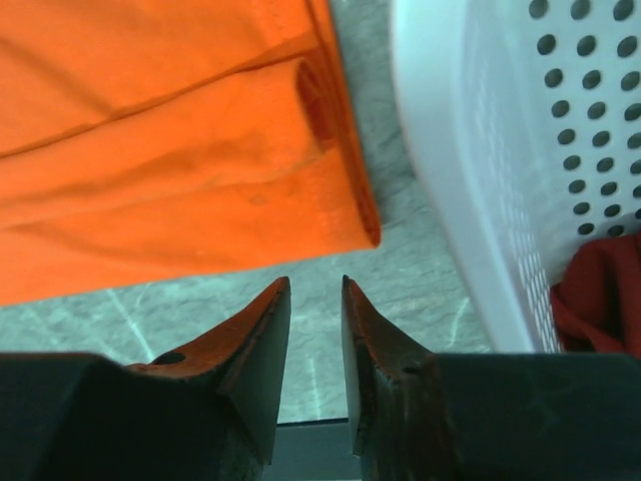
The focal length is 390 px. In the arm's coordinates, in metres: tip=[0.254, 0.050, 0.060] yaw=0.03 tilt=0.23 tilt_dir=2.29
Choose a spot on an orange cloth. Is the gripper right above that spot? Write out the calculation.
Orange cloth: pixel (178, 140)
Spot straight below the gripper: (331, 218)
Gap right in the image ≈ -0.064 m
Gap up in the image ≈ 0.036 m
Image right, in the arm's axes = (cos(yaw), sin(yaw)) = (cos(0.03), sin(0.03)) = (1.000, 0.030)
Image up, in the arm's axes = (-sin(yaw), cos(yaw)) = (-0.030, 1.000)
Move = gap right × image right + gap up × image up = -0.064 × (1.000, 0.030) + 0.036 × (-0.030, 1.000) = (-0.065, 0.034) m
Goal = tip + move = (0.254, 0.050) + (-0.065, 0.034) = (0.189, 0.084) m
Length of the move = √((-0.065)² + 0.034²) = 0.073 m
Lined up (within 0.02 m)? 0.073 ≥ 0.02, so no
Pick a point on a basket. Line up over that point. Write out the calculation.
Basket: pixel (517, 90)
Spot straight below the gripper: (331, 218)
Gap right in the image ≈ 0.067 m
Gap up in the image ≈ 0.060 m
Image right, in the arm's axes = (cos(yaw), sin(yaw)) = (cos(0.03), sin(0.03)) = (1.000, 0.030)
Image up, in the arm's axes = (-sin(yaw), cos(yaw)) = (-0.030, 1.000)
Move = gap right × image right + gap up × image up = 0.067 × (1.000, 0.030) + 0.060 × (-0.030, 1.000) = (0.065, 0.062) m
Goal = tip + move = (0.254, 0.050) + (0.065, 0.062) = (0.319, 0.112) m
Length of the move = √(0.065² + 0.062²) = 0.090 m
Lined up before moving (within 0.02 m)? 0.090 ≥ 0.02, so no
